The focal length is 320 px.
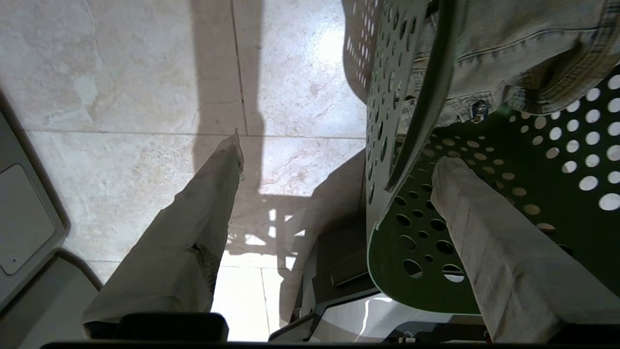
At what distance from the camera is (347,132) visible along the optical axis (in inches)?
21.90

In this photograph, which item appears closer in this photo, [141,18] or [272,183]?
[141,18]

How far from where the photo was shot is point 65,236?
2.359 feet

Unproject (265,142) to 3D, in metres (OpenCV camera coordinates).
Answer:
(-0.081, -0.067, 0.579)

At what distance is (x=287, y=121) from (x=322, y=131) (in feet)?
0.21

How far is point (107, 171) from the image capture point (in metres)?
0.64

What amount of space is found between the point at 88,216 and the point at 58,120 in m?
0.24

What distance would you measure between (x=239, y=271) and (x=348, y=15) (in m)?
0.62

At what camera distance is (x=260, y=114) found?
0.55m

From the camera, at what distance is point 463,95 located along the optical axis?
0.39 metres

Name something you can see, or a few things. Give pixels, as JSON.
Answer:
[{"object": "basket wall", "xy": [387, 160]}]

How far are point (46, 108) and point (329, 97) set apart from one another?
51.7cm

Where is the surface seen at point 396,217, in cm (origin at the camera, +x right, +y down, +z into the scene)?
(9.7, 4.4, 35.1)

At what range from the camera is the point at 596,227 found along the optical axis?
0.32 metres

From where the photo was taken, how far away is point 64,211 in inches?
28.11

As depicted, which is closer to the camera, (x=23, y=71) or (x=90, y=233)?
(x=23, y=71)

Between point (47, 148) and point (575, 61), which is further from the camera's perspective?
point (47, 148)

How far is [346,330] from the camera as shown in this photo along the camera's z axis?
428 mm
